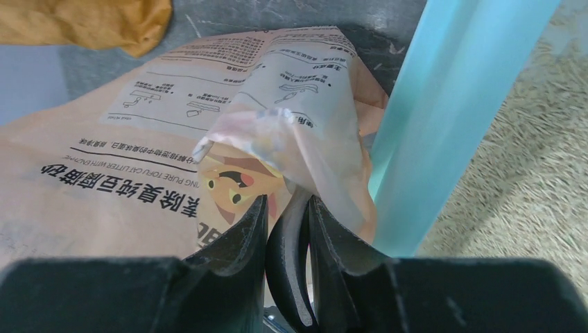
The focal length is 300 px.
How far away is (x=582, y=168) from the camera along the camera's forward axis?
0.192 metres

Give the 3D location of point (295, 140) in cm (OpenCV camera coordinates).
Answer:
(0.1, -1.2, 13.8)

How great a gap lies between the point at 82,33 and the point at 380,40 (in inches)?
14.08

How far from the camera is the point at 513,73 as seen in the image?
81 millimetres

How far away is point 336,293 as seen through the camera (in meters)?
0.062

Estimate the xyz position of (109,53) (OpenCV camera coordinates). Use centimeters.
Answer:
(-28.4, -17.7, 46.0)

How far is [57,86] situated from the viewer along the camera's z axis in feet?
2.027

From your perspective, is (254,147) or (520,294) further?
(254,147)

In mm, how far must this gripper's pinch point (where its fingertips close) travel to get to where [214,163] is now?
43

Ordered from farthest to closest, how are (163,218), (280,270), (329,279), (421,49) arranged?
(163,218) > (421,49) > (280,270) > (329,279)

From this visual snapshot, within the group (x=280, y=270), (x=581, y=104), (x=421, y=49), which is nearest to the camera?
(x=280, y=270)

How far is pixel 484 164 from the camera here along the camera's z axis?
0.748 ft

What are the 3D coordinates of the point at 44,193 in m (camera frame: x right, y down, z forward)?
(-0.137, 0.015, 0.163)

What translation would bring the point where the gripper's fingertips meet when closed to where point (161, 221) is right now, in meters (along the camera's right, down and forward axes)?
(-0.067, 0.011, 0.008)

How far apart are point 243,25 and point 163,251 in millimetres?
245

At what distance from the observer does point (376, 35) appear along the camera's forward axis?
0.241 metres

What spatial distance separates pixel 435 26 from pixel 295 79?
7.5 cm

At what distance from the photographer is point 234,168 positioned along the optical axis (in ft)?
0.490

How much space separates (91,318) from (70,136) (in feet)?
0.646

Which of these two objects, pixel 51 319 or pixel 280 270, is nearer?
pixel 51 319

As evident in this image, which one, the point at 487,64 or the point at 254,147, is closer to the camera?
the point at 487,64

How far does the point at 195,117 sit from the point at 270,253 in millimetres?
120

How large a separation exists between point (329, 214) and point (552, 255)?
21.1cm

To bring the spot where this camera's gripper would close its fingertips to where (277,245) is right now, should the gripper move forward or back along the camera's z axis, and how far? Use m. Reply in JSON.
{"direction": "back", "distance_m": 0.033}

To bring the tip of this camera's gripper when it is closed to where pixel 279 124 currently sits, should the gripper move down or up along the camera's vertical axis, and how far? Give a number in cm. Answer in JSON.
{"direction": "up", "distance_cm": 3.8}

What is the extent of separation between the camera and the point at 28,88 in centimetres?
59.3

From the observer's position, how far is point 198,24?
0.339 metres
